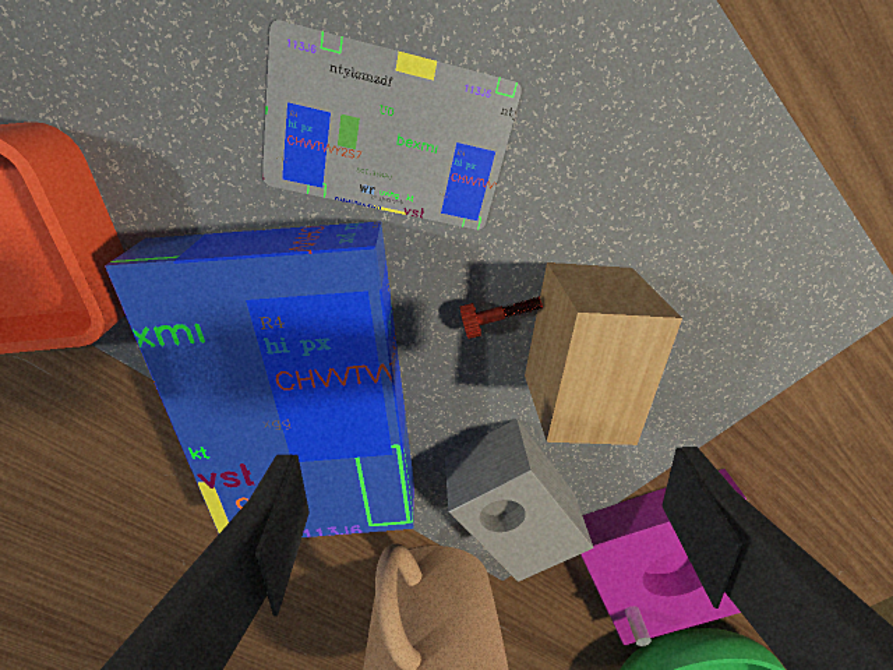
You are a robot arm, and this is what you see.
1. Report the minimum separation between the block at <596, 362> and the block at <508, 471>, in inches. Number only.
1.0
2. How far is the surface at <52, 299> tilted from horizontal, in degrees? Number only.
0
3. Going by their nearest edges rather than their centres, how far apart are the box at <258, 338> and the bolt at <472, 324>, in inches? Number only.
1.1
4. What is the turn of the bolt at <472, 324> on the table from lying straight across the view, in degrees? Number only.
15
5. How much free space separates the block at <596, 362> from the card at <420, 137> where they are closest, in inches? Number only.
1.2
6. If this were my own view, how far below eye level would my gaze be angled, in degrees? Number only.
60
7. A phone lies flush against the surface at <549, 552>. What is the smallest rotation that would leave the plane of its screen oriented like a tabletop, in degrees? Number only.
0
